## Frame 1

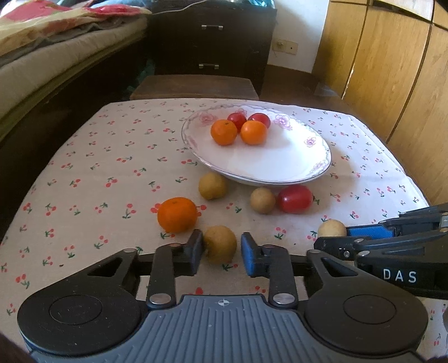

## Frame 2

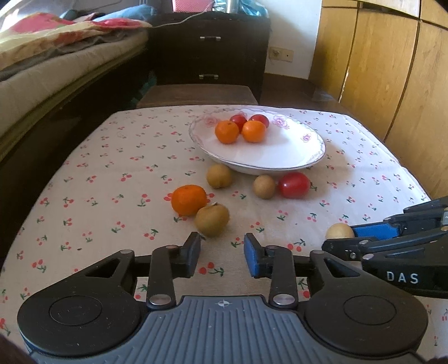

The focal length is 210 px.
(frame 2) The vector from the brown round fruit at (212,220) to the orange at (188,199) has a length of 3 cm.
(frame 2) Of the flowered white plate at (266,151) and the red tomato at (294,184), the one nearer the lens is the red tomato.
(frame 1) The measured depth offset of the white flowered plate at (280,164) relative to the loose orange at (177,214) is 9 cm.
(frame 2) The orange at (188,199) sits 18 cm from the camera.
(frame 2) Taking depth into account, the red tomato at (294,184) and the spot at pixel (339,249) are 9 cm apart.
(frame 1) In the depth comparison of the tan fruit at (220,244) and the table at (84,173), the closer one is the tan fruit.
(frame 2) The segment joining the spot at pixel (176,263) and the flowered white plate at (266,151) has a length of 22 cm.
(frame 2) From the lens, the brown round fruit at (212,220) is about 17 cm away.
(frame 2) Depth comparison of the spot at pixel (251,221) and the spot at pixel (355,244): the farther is the spot at pixel (251,221).
